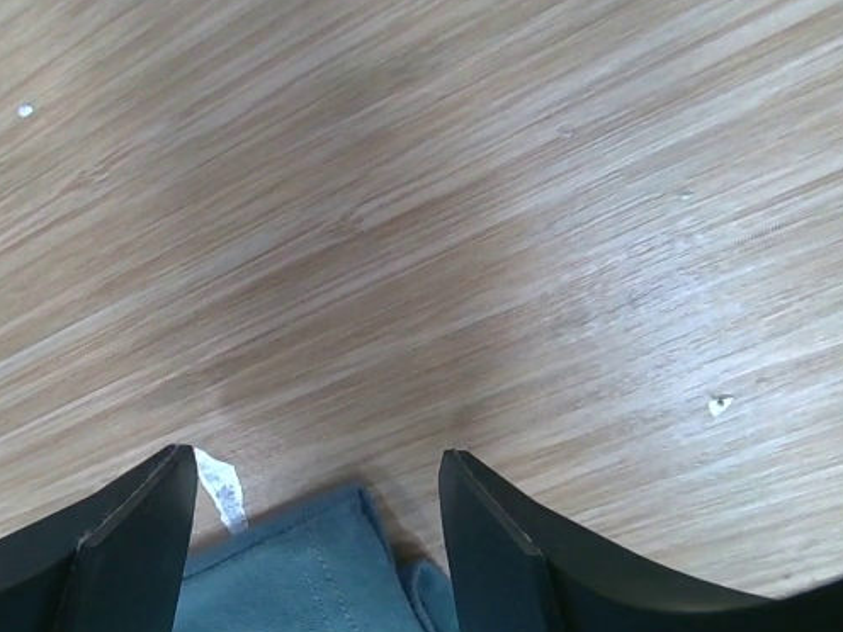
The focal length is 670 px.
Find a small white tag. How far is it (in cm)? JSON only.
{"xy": [223, 491], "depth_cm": 17.2}
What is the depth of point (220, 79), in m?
0.138
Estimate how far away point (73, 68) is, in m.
0.142
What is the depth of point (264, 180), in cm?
14.3
